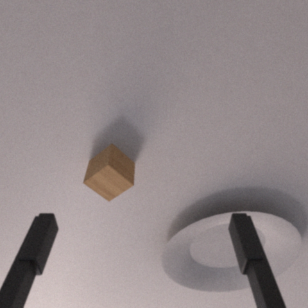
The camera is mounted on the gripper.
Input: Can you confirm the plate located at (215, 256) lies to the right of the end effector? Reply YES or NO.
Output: YES
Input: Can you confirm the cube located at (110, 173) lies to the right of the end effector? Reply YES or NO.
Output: NO
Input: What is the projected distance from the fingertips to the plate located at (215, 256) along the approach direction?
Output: 4.1 inches in the pointing direction.
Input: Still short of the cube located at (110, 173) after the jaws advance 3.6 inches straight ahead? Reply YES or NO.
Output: NO
